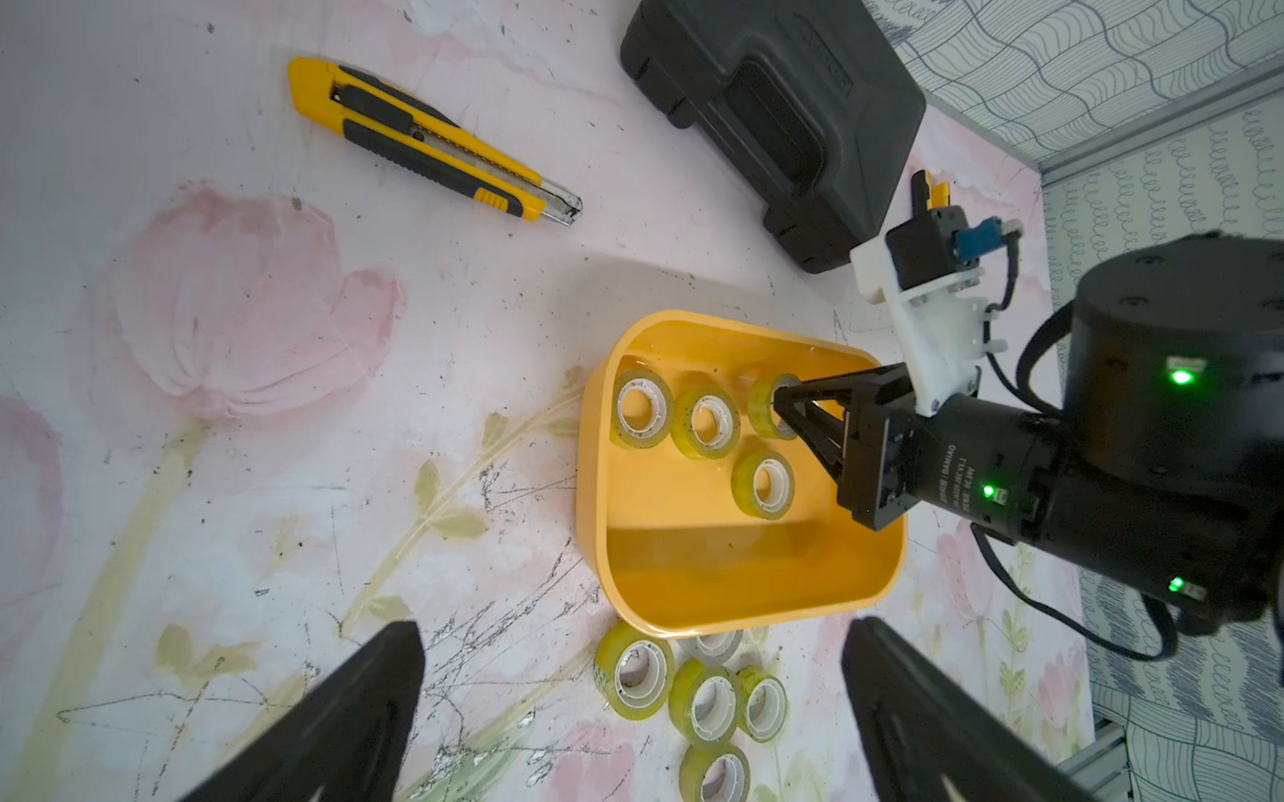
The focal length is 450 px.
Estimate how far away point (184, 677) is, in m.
0.19
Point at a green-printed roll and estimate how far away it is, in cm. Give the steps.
Position in the image: (635, 658)
Edge pixels: (595, 657), (669, 690)
Span in pixels = √((669 − 595)² + (690 − 657)²) = 81 px
Physical span ≈ 5.0 cm
Distance = focal length × physical span / span in pixels = 450 × 5.0 / 81 = 27.8 cm
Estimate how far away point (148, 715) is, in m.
0.19
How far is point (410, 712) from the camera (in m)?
0.09
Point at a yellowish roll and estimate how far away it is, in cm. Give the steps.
Position in the image: (715, 770)
Edge pixels: (679, 772), (749, 772)
Span in pixels = 749 − 679 = 70 px
Physical span ≈ 4.6 cm
Distance = focal length × physical span / span in pixels = 450 × 4.6 / 70 = 29.6 cm
